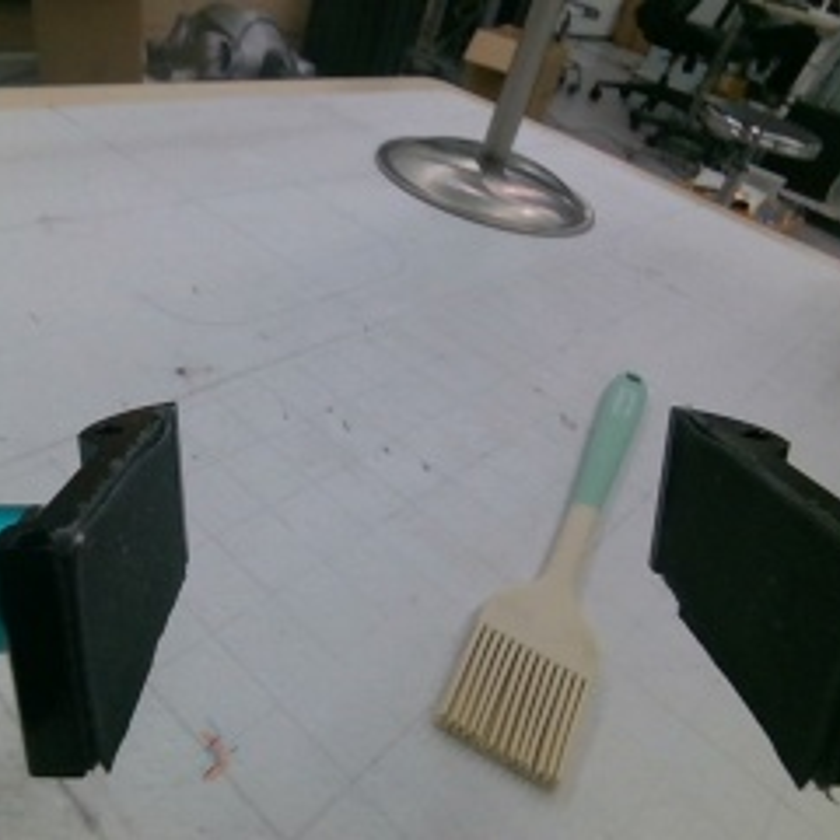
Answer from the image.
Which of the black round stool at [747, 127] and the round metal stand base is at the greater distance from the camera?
the black round stool
